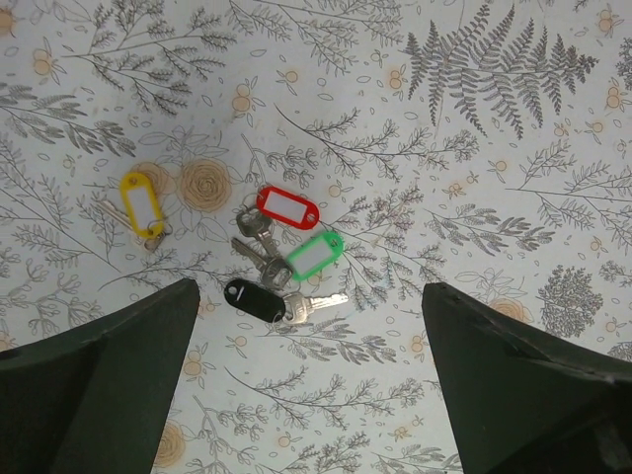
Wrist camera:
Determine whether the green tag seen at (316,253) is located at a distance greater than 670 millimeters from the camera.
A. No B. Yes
A. No
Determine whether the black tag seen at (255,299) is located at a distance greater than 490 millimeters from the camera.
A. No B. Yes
A. No
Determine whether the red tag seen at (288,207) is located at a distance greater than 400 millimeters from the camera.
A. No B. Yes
A. No
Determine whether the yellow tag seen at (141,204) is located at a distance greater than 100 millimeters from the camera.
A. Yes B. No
A. Yes
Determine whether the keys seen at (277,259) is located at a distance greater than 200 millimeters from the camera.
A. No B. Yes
B. Yes
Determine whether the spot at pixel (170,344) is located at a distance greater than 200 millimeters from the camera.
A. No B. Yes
A. No
